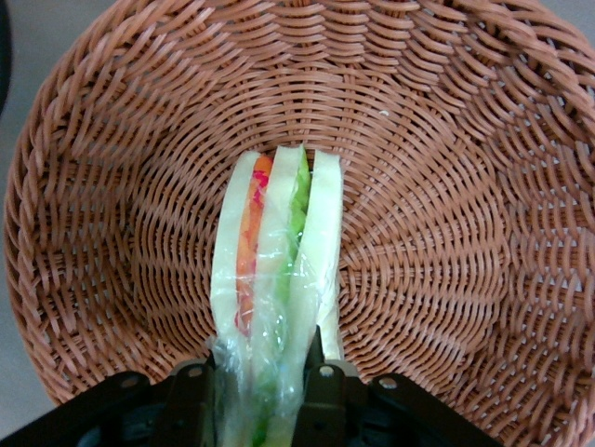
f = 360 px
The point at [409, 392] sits 104 millimetres from the camera.
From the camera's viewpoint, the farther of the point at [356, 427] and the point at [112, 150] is the point at [112, 150].
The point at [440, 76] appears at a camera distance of 166 millimetres.
